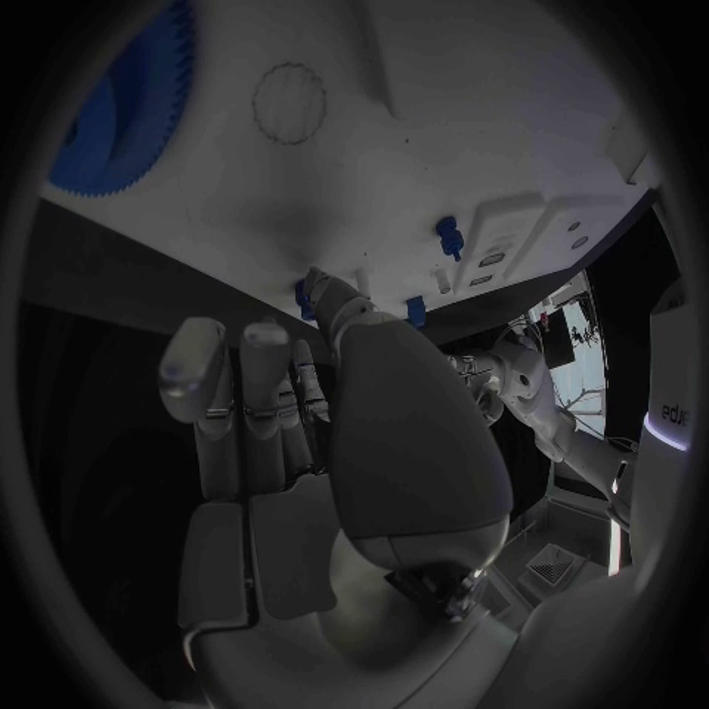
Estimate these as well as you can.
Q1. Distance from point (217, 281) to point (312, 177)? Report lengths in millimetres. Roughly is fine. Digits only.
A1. 85

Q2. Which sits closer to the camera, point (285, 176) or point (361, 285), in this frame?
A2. point (285, 176)

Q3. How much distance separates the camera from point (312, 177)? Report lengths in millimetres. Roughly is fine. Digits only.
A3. 69

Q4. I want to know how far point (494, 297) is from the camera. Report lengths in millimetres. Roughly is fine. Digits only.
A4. 267

